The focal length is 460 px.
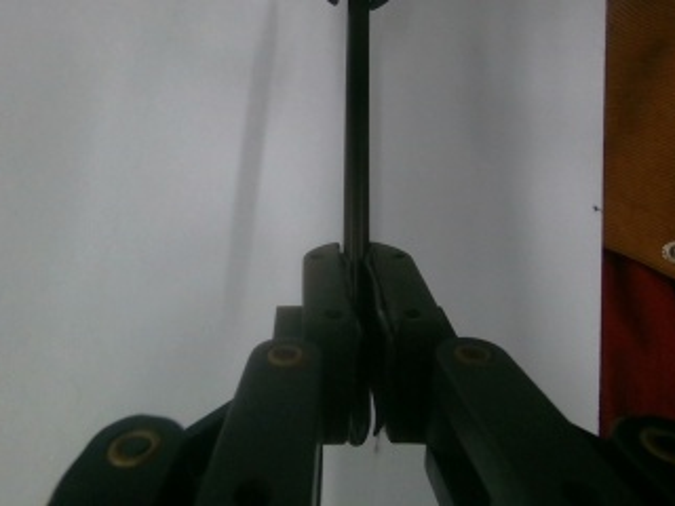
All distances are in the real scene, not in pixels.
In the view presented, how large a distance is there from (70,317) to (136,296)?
0.020 metres

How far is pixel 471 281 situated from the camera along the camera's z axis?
156 millimetres

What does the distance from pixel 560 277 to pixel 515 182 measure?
0.118ft

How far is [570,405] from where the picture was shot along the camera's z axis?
0.503 ft

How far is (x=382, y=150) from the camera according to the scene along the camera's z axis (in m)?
0.160

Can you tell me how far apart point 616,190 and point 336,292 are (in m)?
0.192

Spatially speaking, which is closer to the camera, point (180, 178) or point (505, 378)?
point (505, 378)

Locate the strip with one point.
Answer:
(355, 127)

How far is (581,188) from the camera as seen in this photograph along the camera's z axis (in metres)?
0.168

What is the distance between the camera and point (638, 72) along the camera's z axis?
0.237 meters

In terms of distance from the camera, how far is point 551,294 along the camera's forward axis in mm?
159

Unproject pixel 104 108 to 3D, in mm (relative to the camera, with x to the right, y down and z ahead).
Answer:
(-79, -49, 149)

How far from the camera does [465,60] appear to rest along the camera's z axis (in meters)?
0.172

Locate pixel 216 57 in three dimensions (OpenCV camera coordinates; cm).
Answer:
(-4.3, -6.9, 15.8)

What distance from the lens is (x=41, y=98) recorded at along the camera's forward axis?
0.147 meters

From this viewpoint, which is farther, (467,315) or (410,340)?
(467,315)

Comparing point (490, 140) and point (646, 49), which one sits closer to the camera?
point (490, 140)

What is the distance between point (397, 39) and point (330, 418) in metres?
0.142
